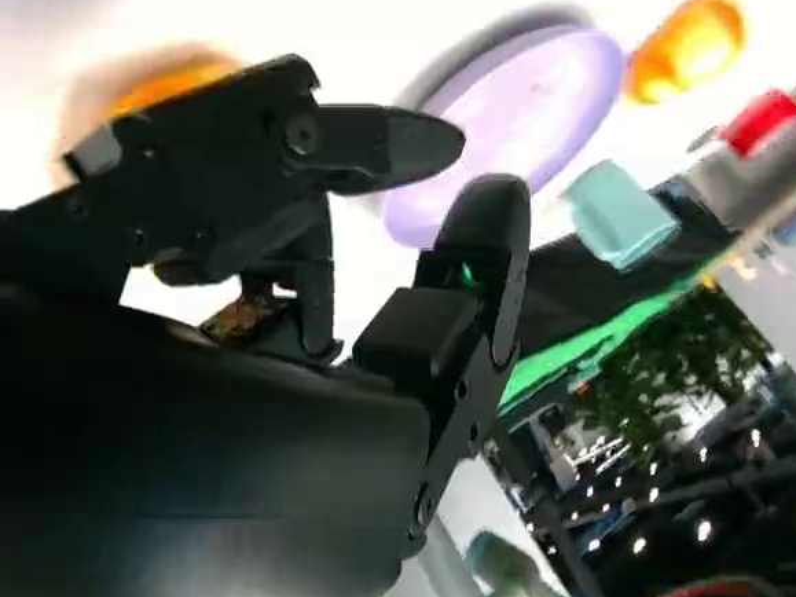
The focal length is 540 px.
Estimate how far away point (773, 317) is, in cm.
245.3
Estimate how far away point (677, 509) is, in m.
4.719
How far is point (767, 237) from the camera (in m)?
2.324
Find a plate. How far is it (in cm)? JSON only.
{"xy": [529, 98], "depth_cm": 36.2}
